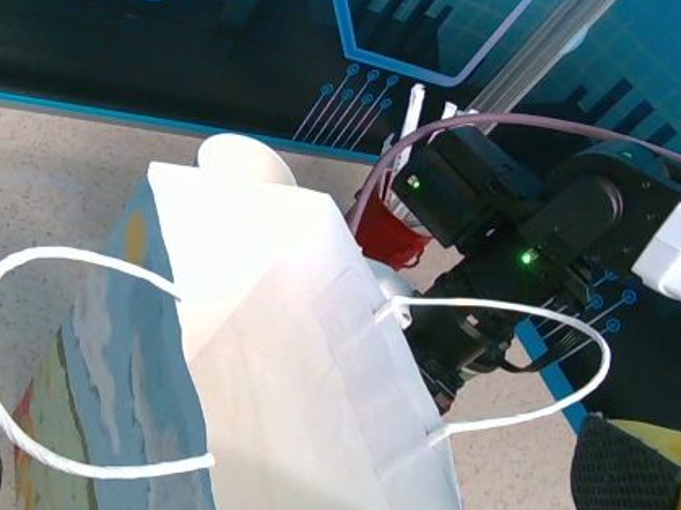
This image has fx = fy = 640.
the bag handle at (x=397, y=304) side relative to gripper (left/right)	Right
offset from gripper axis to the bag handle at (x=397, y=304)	5.5 centimetres right and 10.7 centimetres down
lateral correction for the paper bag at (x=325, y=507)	Right
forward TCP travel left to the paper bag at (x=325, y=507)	16.1 centimetres
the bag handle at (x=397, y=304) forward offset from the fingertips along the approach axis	19.3 centimetres
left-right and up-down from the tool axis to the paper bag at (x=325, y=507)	2.2 centimetres right and 21.5 centimetres down
